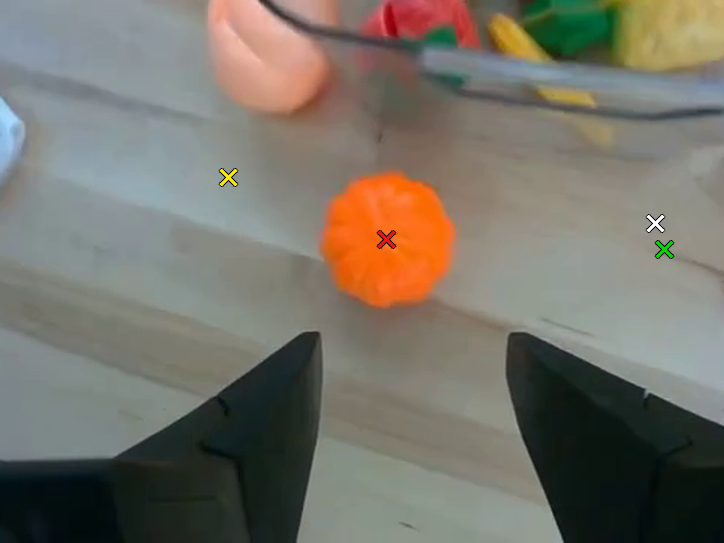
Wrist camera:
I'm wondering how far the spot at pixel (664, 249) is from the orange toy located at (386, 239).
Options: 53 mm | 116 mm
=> 116 mm
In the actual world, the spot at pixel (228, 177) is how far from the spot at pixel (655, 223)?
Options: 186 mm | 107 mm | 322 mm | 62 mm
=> 186 mm
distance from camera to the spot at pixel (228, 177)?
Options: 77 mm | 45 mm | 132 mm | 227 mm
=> 227 mm
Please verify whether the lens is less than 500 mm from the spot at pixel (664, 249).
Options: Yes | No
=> Yes
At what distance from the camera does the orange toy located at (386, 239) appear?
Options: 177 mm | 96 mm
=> 177 mm
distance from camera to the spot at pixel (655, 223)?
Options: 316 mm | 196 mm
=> 196 mm
